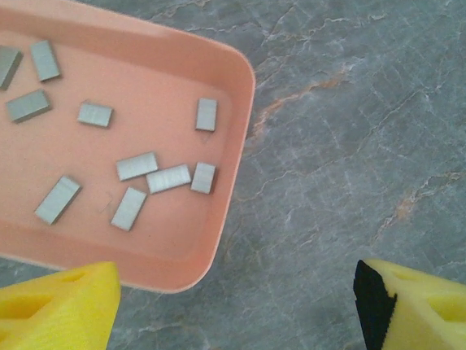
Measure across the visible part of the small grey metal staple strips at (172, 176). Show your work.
True span ≈ 2.5 cm
Edges: (148, 184), (189, 172)
Apparent span = √((189 − 148)² + (184 − 172)²) = 43 px
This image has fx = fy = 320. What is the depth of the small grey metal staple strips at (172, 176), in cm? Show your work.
Depth = focal length × true span ÷ apparent span = 320 × 2.5 ÷ 43 = 18.6 cm
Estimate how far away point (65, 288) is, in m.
0.073
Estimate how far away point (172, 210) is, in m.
0.197
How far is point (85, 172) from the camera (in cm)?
19.5
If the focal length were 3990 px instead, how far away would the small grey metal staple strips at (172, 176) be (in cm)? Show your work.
Depth = focal length × true span ÷ apparent span = 3990 × 2.5 ÷ 43 = 232.0 cm
